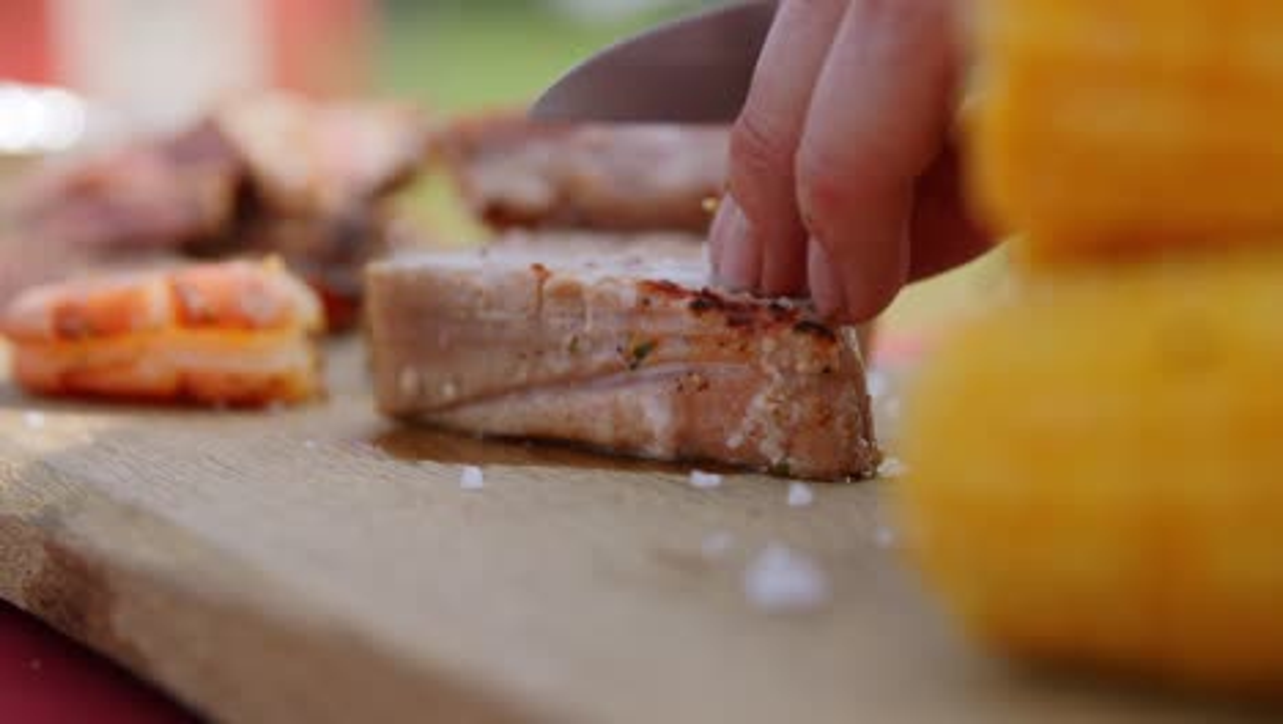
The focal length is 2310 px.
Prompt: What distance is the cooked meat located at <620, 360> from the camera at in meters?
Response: 0.400

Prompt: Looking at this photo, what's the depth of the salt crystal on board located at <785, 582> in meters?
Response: 0.293

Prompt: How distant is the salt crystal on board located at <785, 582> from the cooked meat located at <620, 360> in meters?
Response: 0.112

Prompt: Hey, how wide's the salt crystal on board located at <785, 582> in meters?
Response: 0.011

